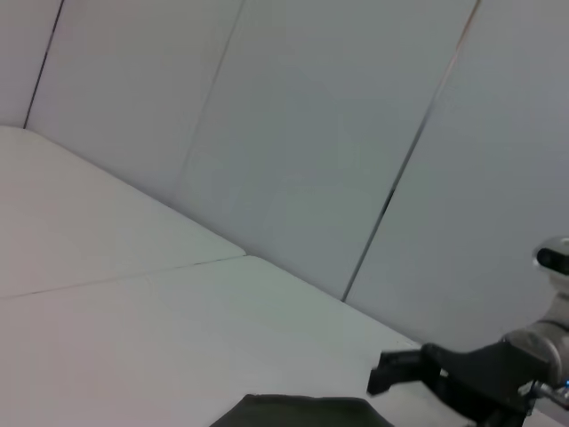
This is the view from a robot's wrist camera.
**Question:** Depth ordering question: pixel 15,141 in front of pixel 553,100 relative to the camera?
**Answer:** no

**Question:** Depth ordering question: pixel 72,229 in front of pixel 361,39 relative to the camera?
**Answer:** yes

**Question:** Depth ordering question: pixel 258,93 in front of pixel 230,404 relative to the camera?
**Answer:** no

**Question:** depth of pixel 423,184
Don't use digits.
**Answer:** eighty-one centimetres

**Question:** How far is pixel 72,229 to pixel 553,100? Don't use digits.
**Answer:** sixty-six centimetres

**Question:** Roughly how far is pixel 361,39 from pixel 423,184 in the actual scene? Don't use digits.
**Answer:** twenty-four centimetres

